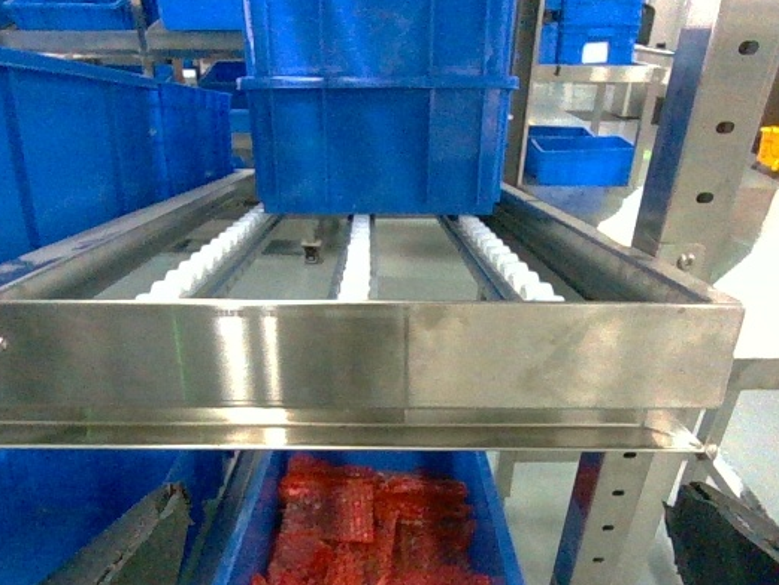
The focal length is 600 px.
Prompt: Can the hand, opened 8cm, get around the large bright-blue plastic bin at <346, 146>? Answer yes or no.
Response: No

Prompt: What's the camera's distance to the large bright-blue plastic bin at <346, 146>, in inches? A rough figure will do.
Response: ~30in

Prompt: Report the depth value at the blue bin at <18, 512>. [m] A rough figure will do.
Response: ~1.00m

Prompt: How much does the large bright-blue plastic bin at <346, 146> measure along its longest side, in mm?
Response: ~322mm

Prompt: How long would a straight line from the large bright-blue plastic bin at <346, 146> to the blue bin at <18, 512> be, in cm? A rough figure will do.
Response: ~81cm

